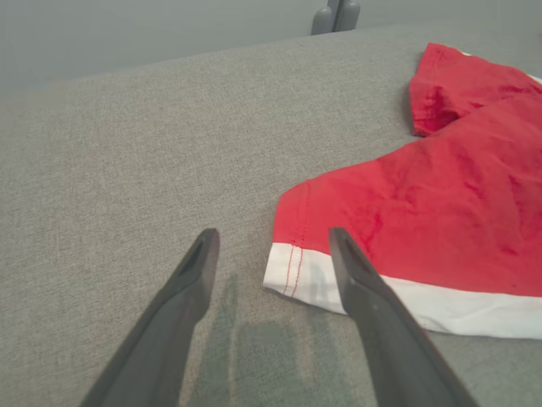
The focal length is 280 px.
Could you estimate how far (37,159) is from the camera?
0.210m

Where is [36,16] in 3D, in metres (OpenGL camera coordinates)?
(-0.344, 0.274, -0.403)

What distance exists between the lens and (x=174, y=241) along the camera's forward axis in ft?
0.577

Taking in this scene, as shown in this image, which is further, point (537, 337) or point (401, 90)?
point (401, 90)

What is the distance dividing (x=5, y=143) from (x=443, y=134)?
0.330 metres

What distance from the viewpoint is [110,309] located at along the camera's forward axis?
0.156 metres

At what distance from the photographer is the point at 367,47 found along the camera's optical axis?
298 millimetres

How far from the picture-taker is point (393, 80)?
0.860ft

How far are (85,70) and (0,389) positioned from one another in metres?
0.517

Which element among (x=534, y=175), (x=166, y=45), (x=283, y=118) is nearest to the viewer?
(x=534, y=175)

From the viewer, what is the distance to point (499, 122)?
17.8cm

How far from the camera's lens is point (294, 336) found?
153mm

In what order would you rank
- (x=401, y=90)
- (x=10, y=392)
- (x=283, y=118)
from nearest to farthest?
(x=10, y=392) → (x=283, y=118) → (x=401, y=90)

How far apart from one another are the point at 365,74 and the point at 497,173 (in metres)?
0.155

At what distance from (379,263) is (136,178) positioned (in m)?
0.171

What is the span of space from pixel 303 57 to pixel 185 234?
216 mm

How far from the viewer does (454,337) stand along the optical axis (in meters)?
0.156

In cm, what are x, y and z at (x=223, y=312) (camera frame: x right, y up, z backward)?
(-2.7, -6.3, -15.7)

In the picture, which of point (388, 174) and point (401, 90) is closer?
point (388, 174)

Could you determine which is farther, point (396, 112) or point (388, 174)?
point (396, 112)

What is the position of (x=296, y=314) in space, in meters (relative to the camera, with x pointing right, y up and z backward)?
(0.015, -0.065, -0.158)

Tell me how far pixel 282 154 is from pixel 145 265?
122 millimetres

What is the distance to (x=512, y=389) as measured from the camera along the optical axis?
14.7 centimetres
